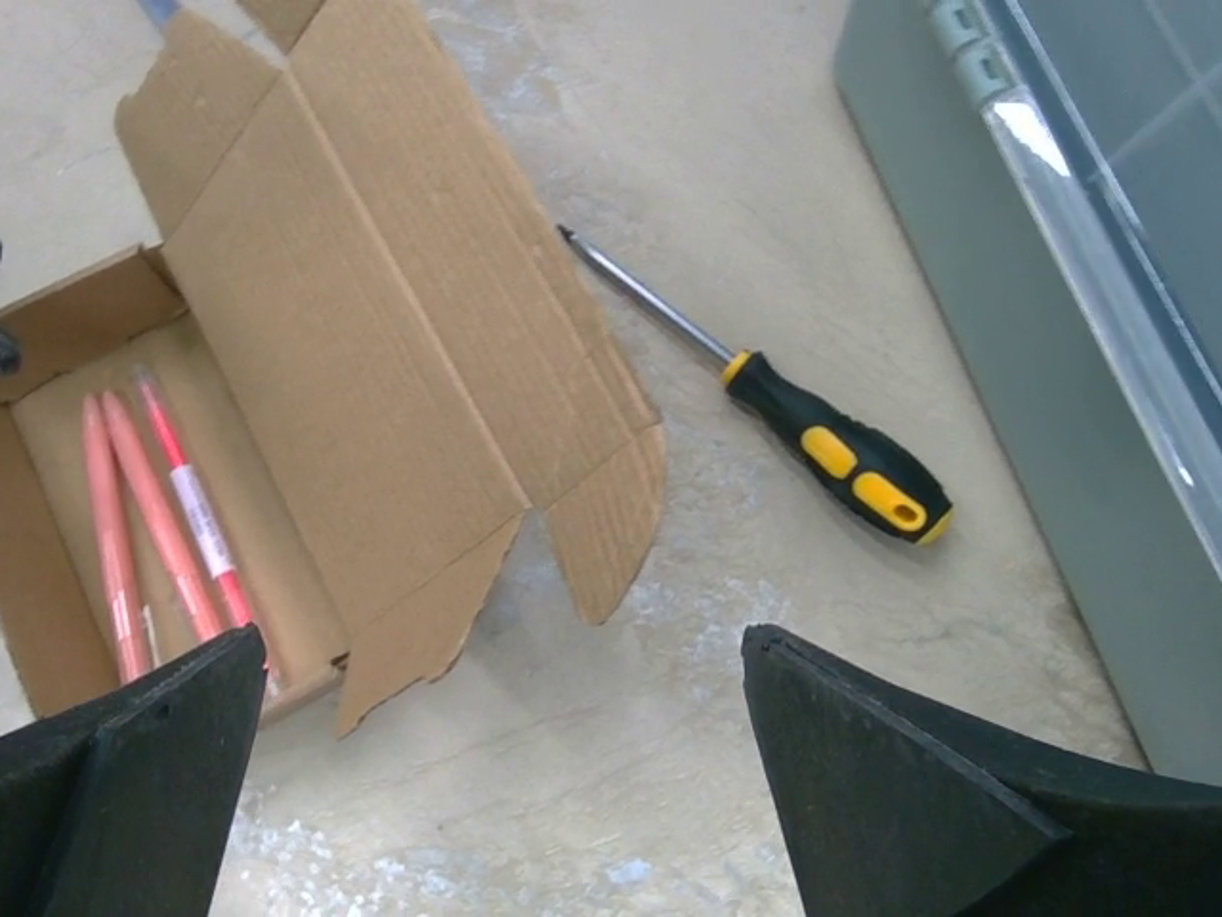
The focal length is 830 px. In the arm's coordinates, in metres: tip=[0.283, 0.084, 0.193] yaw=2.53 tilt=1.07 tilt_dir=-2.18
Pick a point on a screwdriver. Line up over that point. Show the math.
Screwdriver: pixel (862, 467)
Where the gripper would land: (517, 657)
Offset right in the image ≈ 0.131 m
Offset up in the image ≈ 0.069 m
Image right, in the arm's axes = (cos(yaw), sin(yaw)) = (cos(2.53), sin(2.53)) = (-0.819, 0.574)
Image up, in the arm's axes = (-sin(yaw), cos(yaw)) = (-0.574, -0.819)
Move = offset right × image right + offset up × image up = 0.131 × (-0.819, 0.574) + 0.069 × (-0.574, -0.819) = (-0.147, 0.019) m
New position = tip + move = (0.283, 0.084) + (-0.147, 0.019) = (0.136, 0.103) m
Length of the move = √((-0.147)² + 0.019²) = 0.148 m
Lined up to begin with (within 0.02 m)? 0.148 ≥ 0.02, so no
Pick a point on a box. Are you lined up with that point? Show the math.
Box: pixel (356, 314)
Where the gripper would land: (517, 657)
Offset right in the image ≈ -0.049 m
Offset up in the image ≈ 0.103 m
Image right, in the arm's axes = (cos(yaw), sin(yaw)) = (cos(2.53), sin(2.53)) = (-0.819, 0.574)
Image up, in the arm's axes = (-sin(yaw), cos(yaw)) = (-0.574, -0.819)
Move = offset right × image right + offset up × image up = -0.049 × (-0.819, 0.574) + 0.103 × (-0.574, -0.819) = (-0.019, -0.112) m
New position = tip + move = (0.283, 0.084) + (-0.019, -0.112) = (0.264, -0.028) m
Length of the move = √((-0.019)² + (-0.112)²) = 0.114 m
Lined up (within 0.02 m)? 0.114 ≥ 0.02, so no
